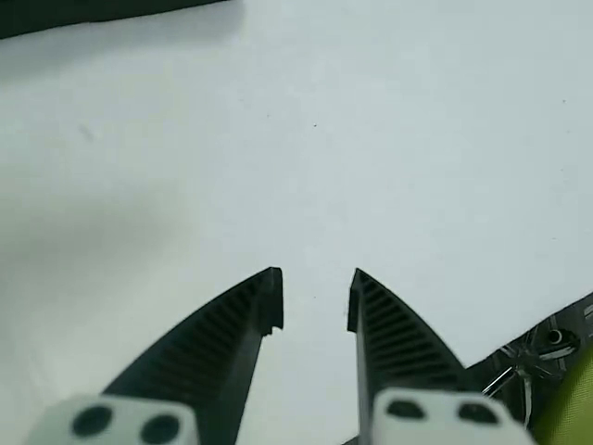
Prompt: How far is the spot at (379, 215) from me, looking through this camera?
Response: Around 21.6 centimetres.

Prompt: camera to the spot at (195, 420) distance pls
Response: 7.3 centimetres from the camera.

Prompt: If you stretched a string from the spot at (355, 57) straight to the spot at (573, 242), how long would it be?
Response: roughly 17.9 centimetres

Prompt: Need depth of the spot at (569, 46) from the camera.
Response: That's 24.2 centimetres.

Prompt: Is the spot at (186, 177) or the spot at (573, 242) the nearer one?
Response: The spot at (186, 177) is nearer.

Prompt: How far from the spot at (186, 177) is the spot at (225, 116)?
Response: Around 3.2 centimetres, point to point.

Prompt: What distance is the spot at (355, 57) from the camera at?
Response: The spot at (355, 57) sits about 20.3 centimetres away.

